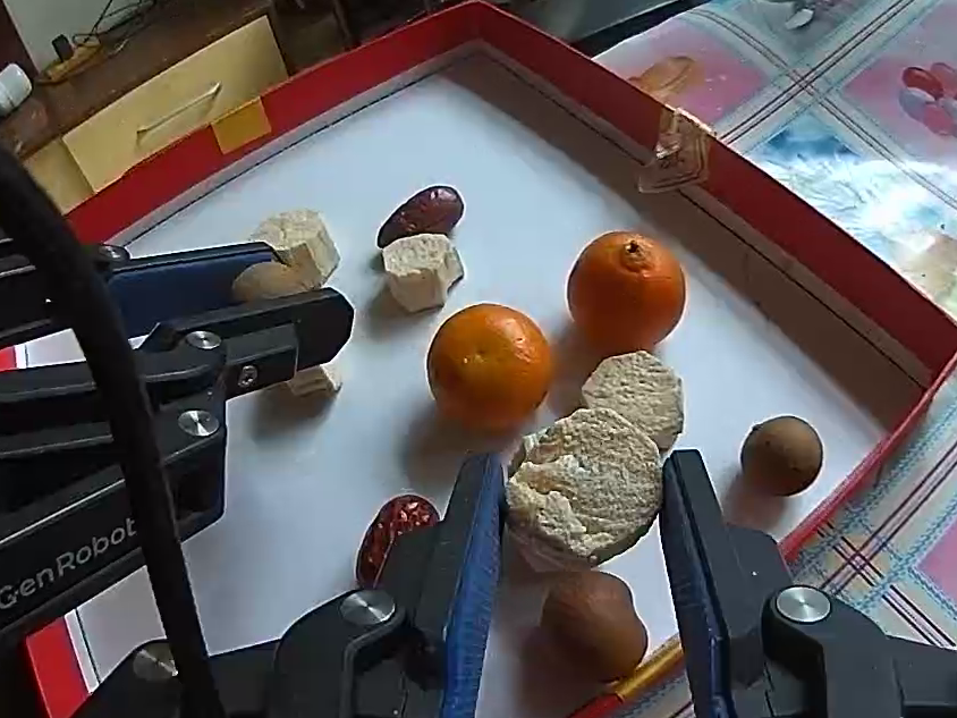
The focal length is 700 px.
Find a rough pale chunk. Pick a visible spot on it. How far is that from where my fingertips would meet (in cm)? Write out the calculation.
Where the fingertips would meet: pixel (576, 490), depth ~ 12.9 cm
Rough pale chunk: pixel (422, 262), depth ~ 21.5 cm
Ahead = object depth - fingertip depth = 21.5 - 12.9 = 8.6 cm
Right of the fingertips ~ -4.7 cm
Down from the fingertips ~ -4.8 cm
Total distance = sqrt(ahead**2 + right**2 + down**2) = sqrt(8.6**2 + (-4.7)**2 + (-4.8)**2) = 10.9 cm
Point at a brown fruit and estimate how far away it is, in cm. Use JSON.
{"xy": [592, 621], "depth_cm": 14.1}
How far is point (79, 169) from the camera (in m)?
1.341
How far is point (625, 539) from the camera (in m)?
0.113
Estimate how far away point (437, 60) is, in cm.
31.4
